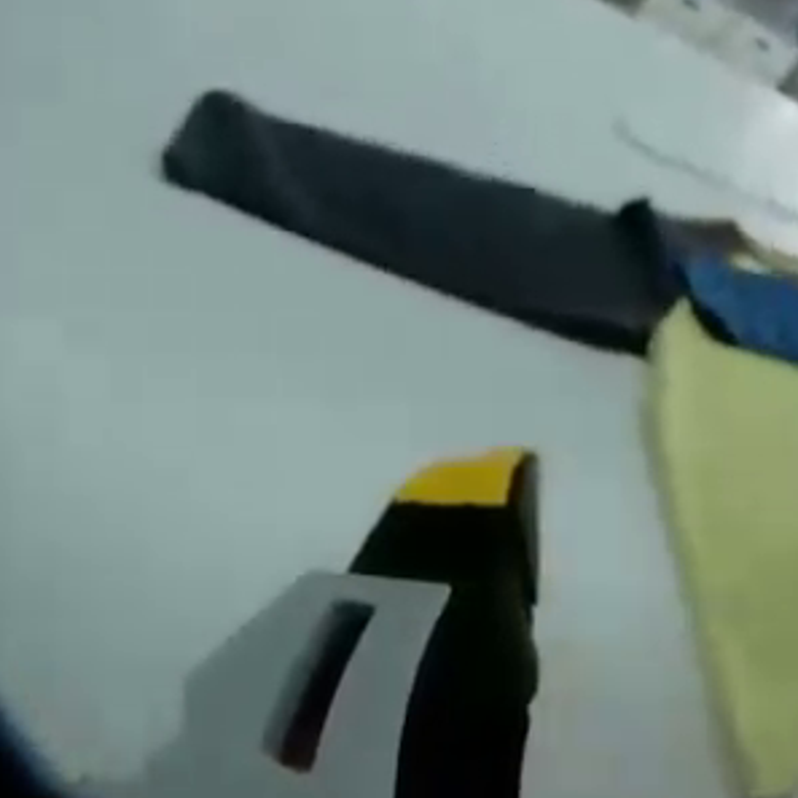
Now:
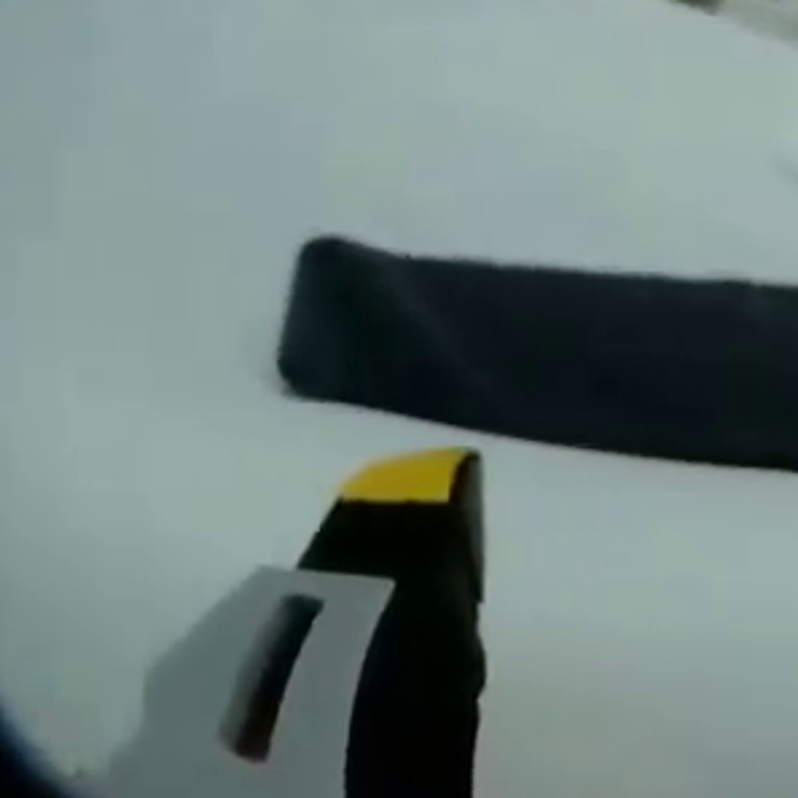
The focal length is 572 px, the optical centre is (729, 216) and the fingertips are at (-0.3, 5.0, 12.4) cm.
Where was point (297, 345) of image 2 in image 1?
[180, 153]
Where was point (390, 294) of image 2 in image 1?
[255, 135]
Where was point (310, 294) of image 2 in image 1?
[198, 124]
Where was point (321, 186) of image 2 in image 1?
[227, 60]
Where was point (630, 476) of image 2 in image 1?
[394, 291]
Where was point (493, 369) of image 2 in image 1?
[315, 197]
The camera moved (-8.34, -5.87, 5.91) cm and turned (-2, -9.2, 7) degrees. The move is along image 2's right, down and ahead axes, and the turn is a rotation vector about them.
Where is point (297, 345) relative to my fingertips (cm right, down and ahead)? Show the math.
In image 1: (180, 153)
Lens distortion: too large to triangulate
Depth ≈ 17.7 cm
Right of the camera ≈ -17.4 cm
Down from the camera ≈ 5.2 cm
Offset = (right, down, depth) - fingertips = (-17.4, 5.2, 17.7) - (-0.3, 5.0, 12.4) = (-17.1, 0.2, 5.3) cm
Between the fingers? no
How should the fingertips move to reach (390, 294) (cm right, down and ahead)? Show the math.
In image 1: (255, 135)
Lens distortion: too large to triangulate
Depth ≈ 22.1 cm
Right of the camera ≈ -15.1 cm
Down from the camera ≈ 3.5 cm
Offset = (right, down, depth) - fingertips = (-15.1, 3.5, 22.1) - (-0.3, 5.0, 12.4) = (-14.8, -1.5, 9.7) cm
Between the fingers? no
